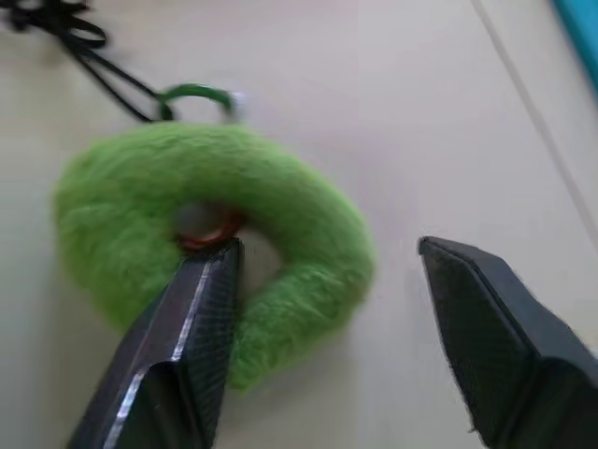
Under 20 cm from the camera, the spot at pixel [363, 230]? yes
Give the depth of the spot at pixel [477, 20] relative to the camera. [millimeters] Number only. 213
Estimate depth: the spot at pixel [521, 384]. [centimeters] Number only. 6.0
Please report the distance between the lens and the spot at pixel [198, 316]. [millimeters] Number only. 66
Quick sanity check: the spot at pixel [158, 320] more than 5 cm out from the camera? yes
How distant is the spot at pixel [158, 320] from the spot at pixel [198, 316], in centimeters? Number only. 0.7
